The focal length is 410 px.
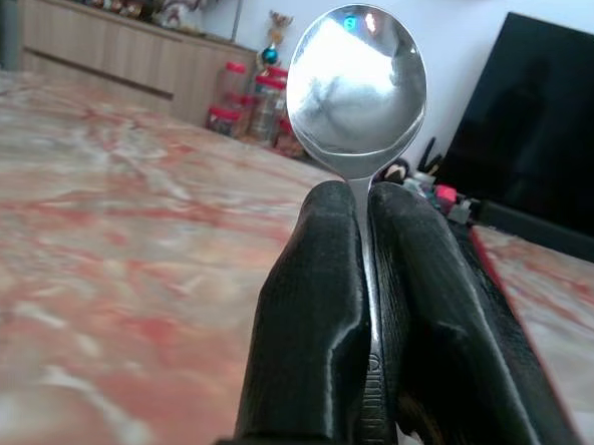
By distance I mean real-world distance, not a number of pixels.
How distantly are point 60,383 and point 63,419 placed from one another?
0.025 metres

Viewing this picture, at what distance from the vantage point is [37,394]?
0.214 m

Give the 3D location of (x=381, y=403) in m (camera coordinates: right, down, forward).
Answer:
(0.014, 0.029, 0.066)

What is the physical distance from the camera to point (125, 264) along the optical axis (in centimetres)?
34.6

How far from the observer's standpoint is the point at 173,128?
79.9 cm

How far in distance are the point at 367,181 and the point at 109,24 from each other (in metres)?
1.313

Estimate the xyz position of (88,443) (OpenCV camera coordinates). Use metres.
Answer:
(-0.102, 0.108, 0.199)

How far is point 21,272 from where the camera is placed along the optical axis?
0.299 metres

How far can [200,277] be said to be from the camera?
0.359m

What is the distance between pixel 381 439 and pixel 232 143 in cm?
79.9

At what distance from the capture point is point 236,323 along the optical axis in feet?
1.037

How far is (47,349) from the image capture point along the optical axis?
243 millimetres

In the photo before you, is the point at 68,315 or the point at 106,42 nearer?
the point at 68,315

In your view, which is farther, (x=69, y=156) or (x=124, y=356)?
(x=69, y=156)

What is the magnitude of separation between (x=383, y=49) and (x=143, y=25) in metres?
1.222

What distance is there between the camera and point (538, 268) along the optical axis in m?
0.663

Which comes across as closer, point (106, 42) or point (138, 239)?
point (138, 239)

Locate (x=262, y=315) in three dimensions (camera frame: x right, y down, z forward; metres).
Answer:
(-0.005, 0.015, 0.064)

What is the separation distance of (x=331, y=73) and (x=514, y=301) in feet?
1.615

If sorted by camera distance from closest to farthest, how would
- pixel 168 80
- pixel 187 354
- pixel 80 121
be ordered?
pixel 187 354 → pixel 80 121 → pixel 168 80

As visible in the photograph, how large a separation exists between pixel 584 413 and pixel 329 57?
0.374 meters

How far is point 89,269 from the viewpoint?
1.067 feet

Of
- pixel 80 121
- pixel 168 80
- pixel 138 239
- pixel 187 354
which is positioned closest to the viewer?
pixel 187 354
